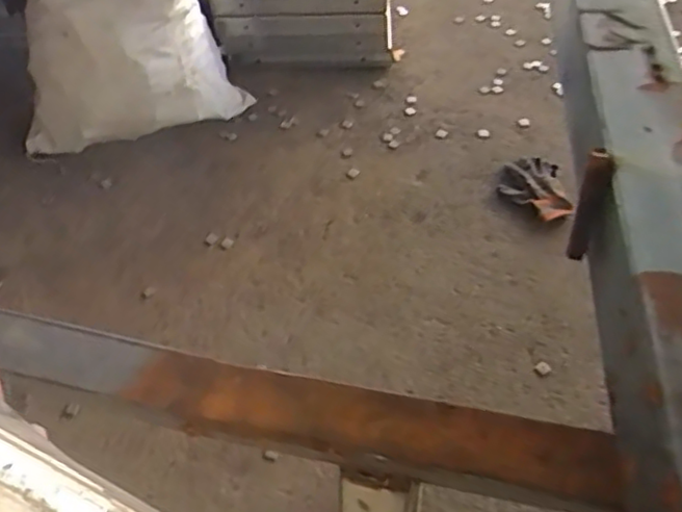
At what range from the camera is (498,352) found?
4.034 ft

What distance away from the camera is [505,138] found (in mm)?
1535

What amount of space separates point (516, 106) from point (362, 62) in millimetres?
384

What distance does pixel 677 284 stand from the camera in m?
0.42

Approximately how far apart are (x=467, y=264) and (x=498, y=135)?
14.57 inches

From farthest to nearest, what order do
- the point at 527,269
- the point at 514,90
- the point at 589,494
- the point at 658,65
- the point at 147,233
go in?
the point at 514,90, the point at 147,233, the point at 527,269, the point at 658,65, the point at 589,494

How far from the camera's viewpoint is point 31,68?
4.911 ft

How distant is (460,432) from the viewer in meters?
0.45

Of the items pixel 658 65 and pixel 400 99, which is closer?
pixel 658 65

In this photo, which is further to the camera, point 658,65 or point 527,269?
point 527,269

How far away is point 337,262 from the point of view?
1.37 metres

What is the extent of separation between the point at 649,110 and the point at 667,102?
0.063ft

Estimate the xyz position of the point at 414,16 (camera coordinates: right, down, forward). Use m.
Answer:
(0.209, -0.683, 1.927)

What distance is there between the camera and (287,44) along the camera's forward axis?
5.486ft

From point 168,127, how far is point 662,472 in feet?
4.63

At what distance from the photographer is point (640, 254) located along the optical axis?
0.44 meters

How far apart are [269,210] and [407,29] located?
664 millimetres

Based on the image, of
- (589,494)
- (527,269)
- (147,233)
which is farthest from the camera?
(147,233)

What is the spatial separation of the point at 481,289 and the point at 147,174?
802 millimetres

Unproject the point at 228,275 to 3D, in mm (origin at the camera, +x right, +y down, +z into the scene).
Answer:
(-227, 39, 1360)

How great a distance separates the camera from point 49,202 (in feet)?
5.12

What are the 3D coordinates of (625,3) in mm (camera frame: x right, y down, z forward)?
(255, -226, 607)

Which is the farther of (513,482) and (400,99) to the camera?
(400,99)
